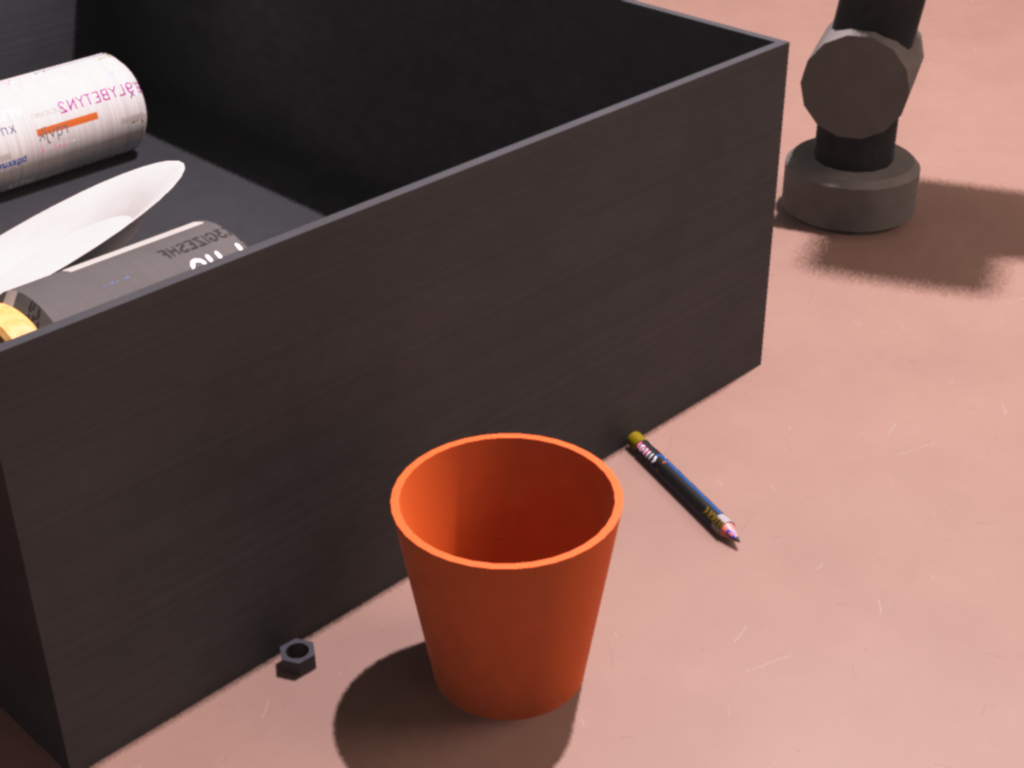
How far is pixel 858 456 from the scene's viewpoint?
0.69 meters

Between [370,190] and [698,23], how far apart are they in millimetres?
301

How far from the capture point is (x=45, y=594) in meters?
0.49

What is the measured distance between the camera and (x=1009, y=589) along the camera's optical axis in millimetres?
609

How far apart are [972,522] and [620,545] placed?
15.5cm

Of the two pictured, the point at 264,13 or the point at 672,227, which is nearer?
the point at 672,227

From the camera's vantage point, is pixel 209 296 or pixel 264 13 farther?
pixel 264 13

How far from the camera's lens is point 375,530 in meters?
0.59

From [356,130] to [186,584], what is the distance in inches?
18.18

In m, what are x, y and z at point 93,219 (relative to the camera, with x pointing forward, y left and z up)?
(0.847, 0.237, 0.093)

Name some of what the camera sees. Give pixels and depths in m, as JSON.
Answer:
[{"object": "nut", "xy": [297, 651], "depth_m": 0.577}]

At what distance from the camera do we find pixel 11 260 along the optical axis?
2.780 ft

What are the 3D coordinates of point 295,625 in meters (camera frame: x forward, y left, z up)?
(0.581, 0.084, -0.094)

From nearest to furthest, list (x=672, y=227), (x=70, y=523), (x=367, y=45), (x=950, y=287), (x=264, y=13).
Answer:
1. (x=70, y=523)
2. (x=672, y=227)
3. (x=950, y=287)
4. (x=367, y=45)
5. (x=264, y=13)

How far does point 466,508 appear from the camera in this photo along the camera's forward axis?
0.57 metres

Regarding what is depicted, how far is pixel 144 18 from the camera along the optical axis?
1061 millimetres

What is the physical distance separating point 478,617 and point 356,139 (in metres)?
0.49

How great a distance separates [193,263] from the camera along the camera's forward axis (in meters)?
0.68
